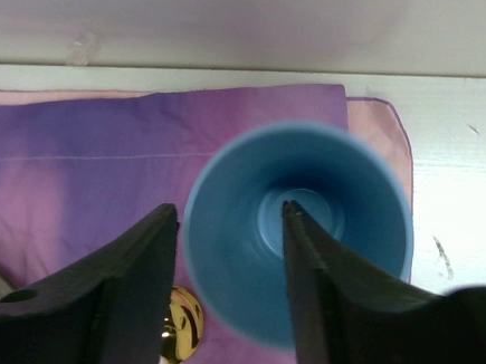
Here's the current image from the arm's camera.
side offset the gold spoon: 3 centimetres to the left
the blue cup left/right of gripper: right
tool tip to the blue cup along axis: 4 centimetres
